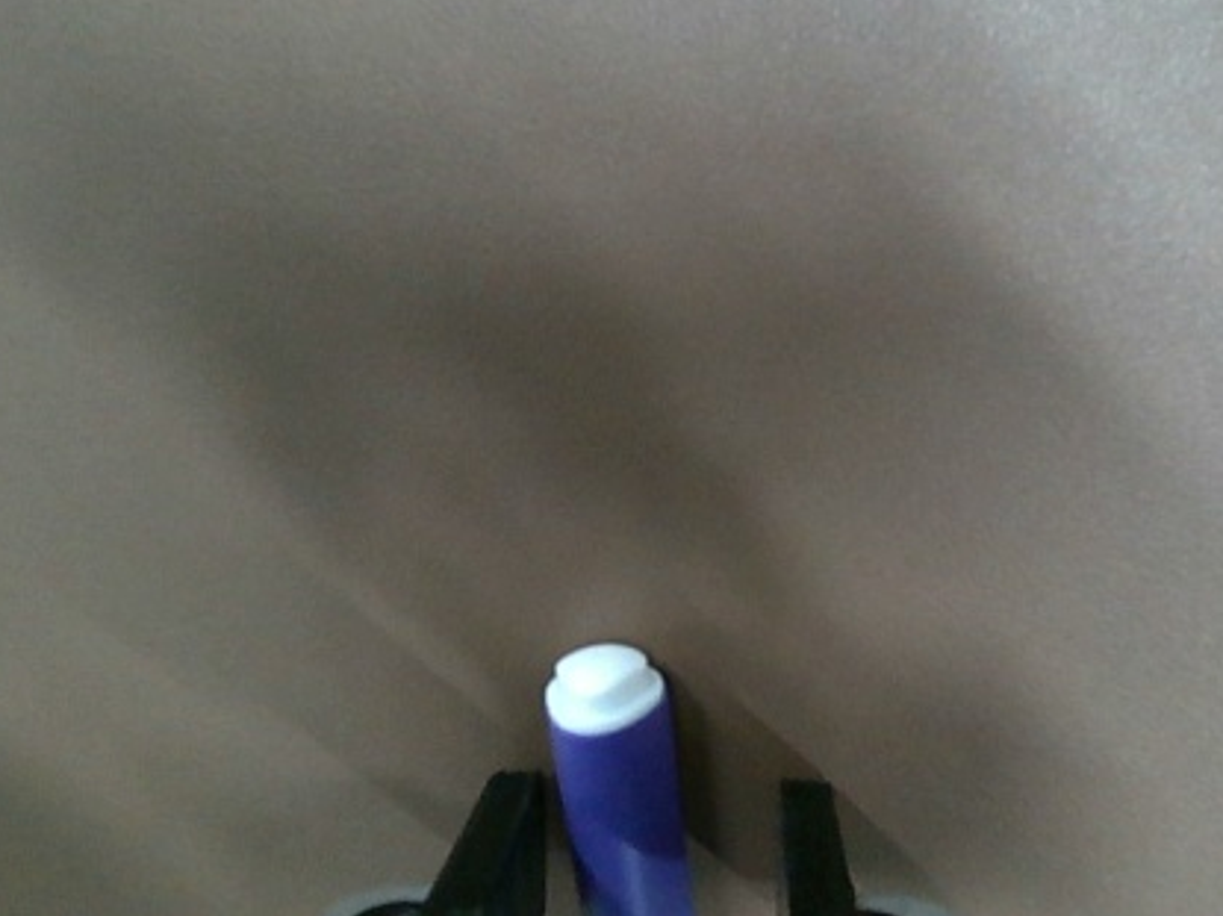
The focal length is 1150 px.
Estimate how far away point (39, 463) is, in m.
0.142
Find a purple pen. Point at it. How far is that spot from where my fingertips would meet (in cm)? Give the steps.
Where the fingertips would meet: at (653, 844), depth ≈ 16.4 cm
Purple pen: at (608, 702), depth ≈ 13.7 cm
Ahead = object depth - fingertip depth = 13.7 - 16.4 = -2.7 cm
Right of the fingertips ≈ -0.4 cm
Down from the fingertips ≈ -2.8 cm
Straight-line distance = √(ahead² + right² + down²) = √((-2.7)² + (-0.4)² + (-2.8)²) = 3.9 cm
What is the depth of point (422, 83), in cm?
12.5
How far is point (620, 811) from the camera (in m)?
0.140
